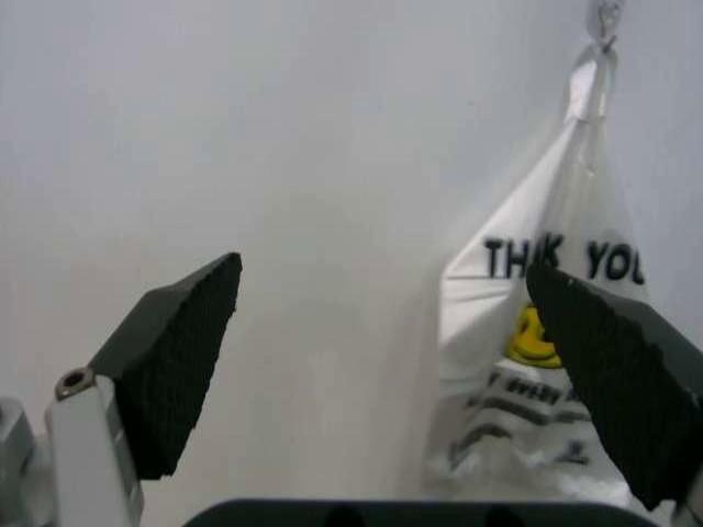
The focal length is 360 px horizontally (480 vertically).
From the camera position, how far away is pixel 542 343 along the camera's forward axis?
17.68 inches

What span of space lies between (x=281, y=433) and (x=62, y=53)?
371 millimetres

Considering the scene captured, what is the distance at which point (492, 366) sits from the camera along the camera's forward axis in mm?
439

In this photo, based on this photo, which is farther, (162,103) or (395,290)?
(395,290)

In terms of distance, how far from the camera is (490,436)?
485mm

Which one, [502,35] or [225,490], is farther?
[225,490]

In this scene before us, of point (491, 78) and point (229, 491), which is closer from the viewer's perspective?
point (491, 78)

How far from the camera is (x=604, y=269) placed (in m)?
0.41

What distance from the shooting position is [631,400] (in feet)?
0.27

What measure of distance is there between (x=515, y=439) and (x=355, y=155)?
1.165ft

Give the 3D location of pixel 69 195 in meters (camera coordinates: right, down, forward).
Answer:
(-0.275, -0.052, 0.346)

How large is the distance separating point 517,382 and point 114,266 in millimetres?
484

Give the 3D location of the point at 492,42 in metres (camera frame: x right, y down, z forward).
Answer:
(0.145, -0.171, 0.361)

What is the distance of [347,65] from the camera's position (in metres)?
0.35

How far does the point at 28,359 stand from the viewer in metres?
0.38

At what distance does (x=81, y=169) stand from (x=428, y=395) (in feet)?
1.40

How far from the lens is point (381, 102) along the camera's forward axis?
14.23 inches

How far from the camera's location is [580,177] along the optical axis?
402 mm

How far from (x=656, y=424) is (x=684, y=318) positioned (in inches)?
22.69

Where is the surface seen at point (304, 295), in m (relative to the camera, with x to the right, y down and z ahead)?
(-0.051, 0.025, 0.405)

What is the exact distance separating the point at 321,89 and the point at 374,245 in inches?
5.33
